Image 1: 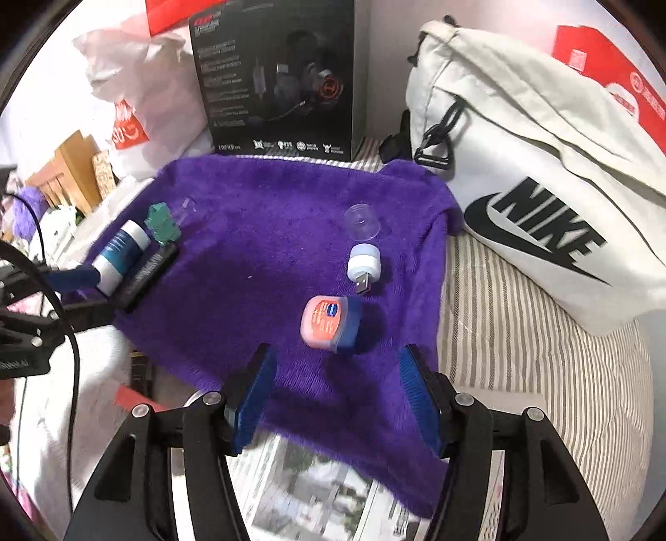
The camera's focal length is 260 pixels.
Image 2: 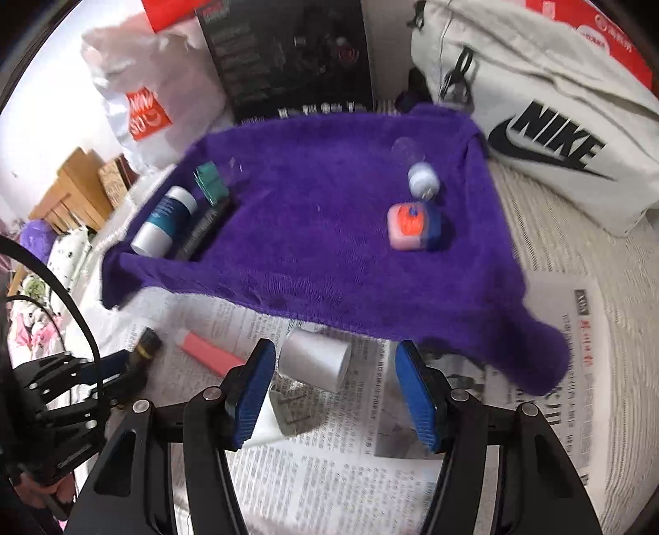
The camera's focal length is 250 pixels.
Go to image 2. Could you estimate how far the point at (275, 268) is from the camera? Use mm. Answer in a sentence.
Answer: The camera sees the point at (275, 268) at a depth of 179 mm.
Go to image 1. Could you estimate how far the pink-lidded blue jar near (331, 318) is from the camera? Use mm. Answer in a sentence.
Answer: The distance from the camera to the pink-lidded blue jar near (331, 318) is 150 mm.
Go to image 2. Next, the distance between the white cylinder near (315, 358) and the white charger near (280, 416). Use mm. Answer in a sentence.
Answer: The 3D distance between the white cylinder near (315, 358) and the white charger near (280, 416) comes to 35 mm.
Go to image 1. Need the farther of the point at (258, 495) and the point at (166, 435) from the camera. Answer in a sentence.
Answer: Measured from the camera, the farther of the point at (258, 495) and the point at (166, 435) is the point at (258, 495).
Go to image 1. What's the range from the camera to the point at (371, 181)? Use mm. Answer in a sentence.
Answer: The estimated depth of the point at (371, 181) from the camera is 216 mm.
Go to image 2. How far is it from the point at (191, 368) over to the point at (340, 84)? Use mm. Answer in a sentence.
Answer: The estimated distance from the point at (340, 84) to the point at (191, 368) is 351 mm.
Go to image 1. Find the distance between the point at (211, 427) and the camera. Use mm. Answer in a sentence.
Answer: The distance between the lens and the point at (211, 427) is 60 mm.
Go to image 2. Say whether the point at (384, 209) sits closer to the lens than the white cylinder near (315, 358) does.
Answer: no
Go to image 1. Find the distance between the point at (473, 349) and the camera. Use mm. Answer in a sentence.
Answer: Along the camera's viewing axis, the point at (473, 349) is 162 mm out.
